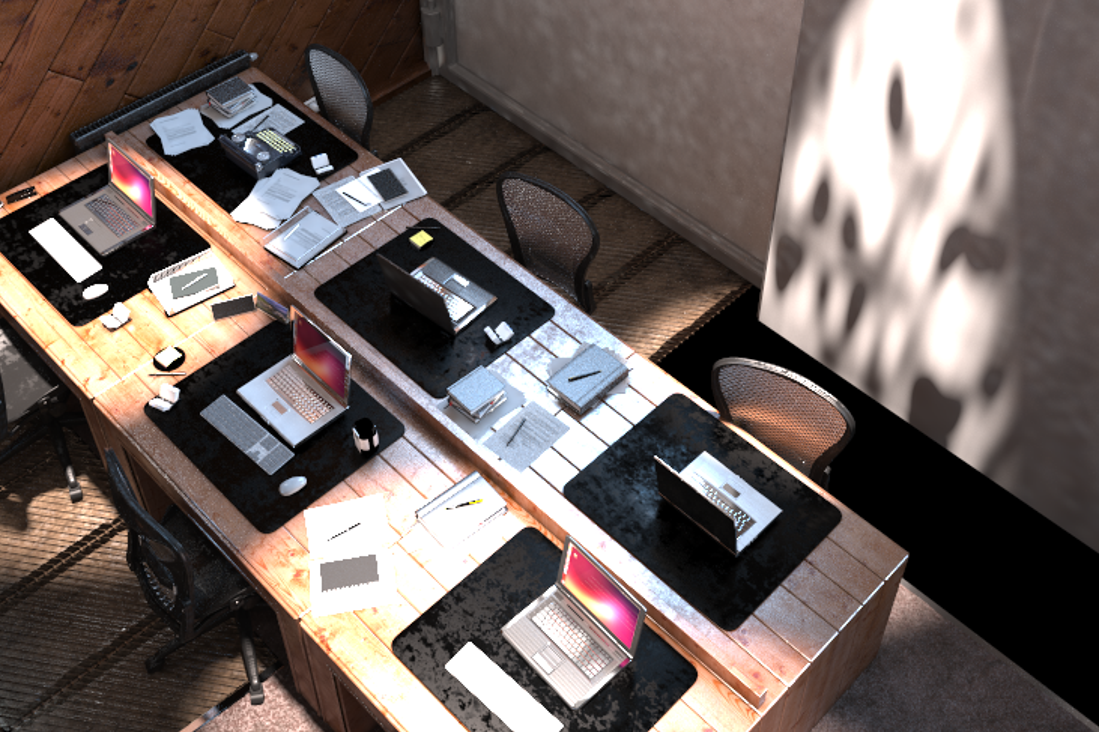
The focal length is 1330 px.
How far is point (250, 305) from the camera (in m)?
5.64
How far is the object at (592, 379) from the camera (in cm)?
546.5
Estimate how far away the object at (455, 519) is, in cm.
492.8
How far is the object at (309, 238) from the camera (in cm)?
602.0
